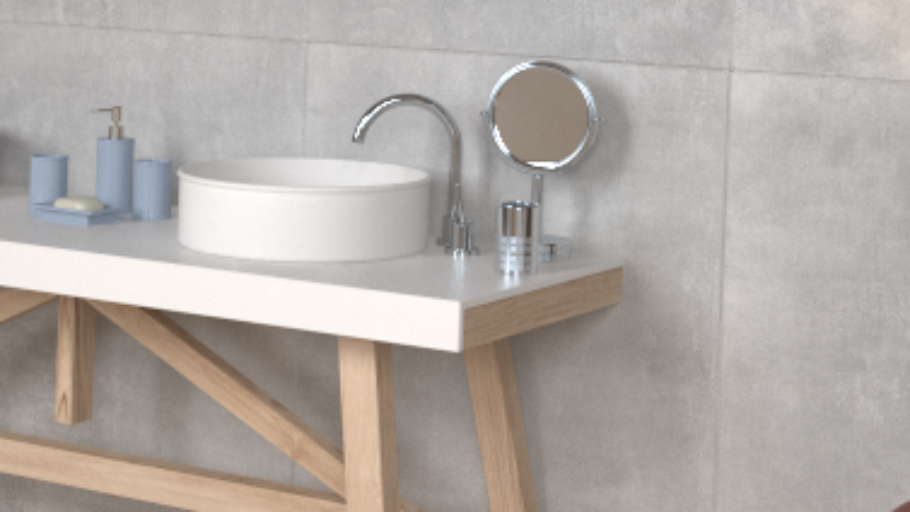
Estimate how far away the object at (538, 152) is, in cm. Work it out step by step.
Endpoints: (488, 100), (550, 257)
Physical size ≈ 29.1 cm
Apparent size = √((550 - 488)² + (257 - 100)²) = 169 px
Focal length ≈ 2140 px
Distance from the camera = focal length × physical size / apparent size = 2140 × 29.1 / 169 = 368.5 cm
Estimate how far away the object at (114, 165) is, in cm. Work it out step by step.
Endpoints: (114, 104), (114, 212)
Physical size ≈ 20.3 cm
Apparent size = 212 - 104 = 108 px
Distance from the camera = focal length × physical size / apparent size = 2140 × 20.3 / 108 = 402.2 cm
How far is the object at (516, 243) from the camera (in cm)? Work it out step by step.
Endpoints: (518, 199), (518, 276)
Physical size ≈ 12.6 cm
Apparent size = 276 - 199 = 77 px
Distance from the camera = focal length × physical size / apparent size = 2140 × 12.6 / 77 = 350.2 cm
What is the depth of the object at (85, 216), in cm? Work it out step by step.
Endpoints: (30, 210), (127, 220)
Physical size ≈ 17.9 cm
Apparent size = √((127 - 30)² + (220 - 210)²) = 98 px
Distance from the camera = focal length × physical size / apparent size = 2140 × 17.9 / 98 = 390.9 cm
